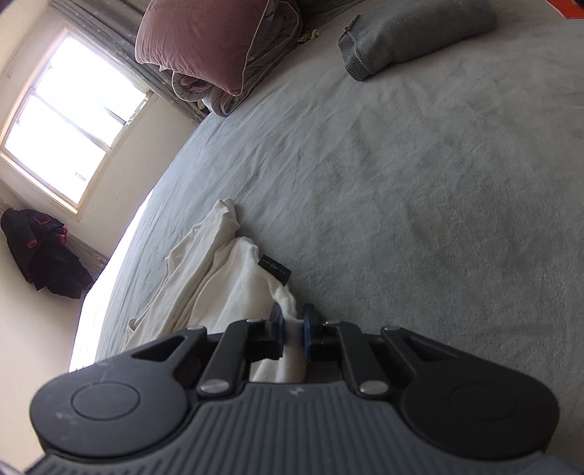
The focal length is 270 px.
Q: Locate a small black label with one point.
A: (275, 270)
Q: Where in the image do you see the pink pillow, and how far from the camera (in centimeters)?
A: (197, 40), 55.5cm
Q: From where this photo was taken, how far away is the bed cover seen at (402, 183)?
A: Relative to the camera, the bed cover seen at (402, 183) sits at a depth of 16.1cm.
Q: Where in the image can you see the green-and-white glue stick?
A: I don't see a green-and-white glue stick.
